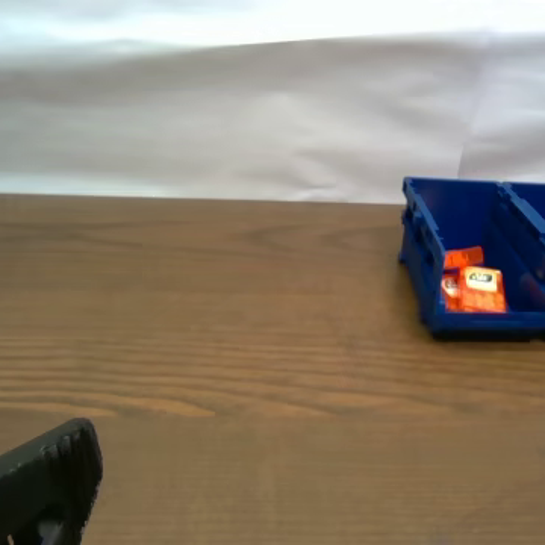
The gap between the jaw tips and the orange box at pixel x=482, y=282 is about 34cm.
